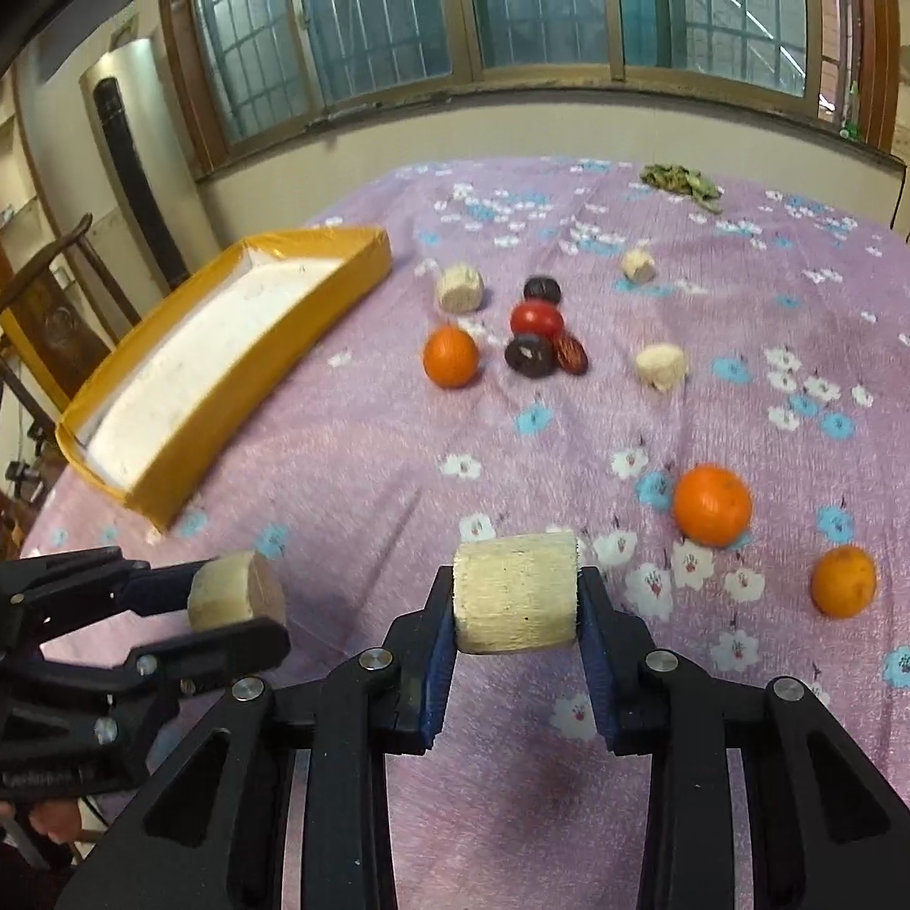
In a re-render with exponential distance fog, which would show stronger contrast, the red fruit at pixel <536, 318> or the pale cylinder at pixel <515, 603>?

The pale cylinder

With the gripper at the image centre, which of its sides is less likely to bump the yellow tray at pixel <251, 364>, left or right?

Right

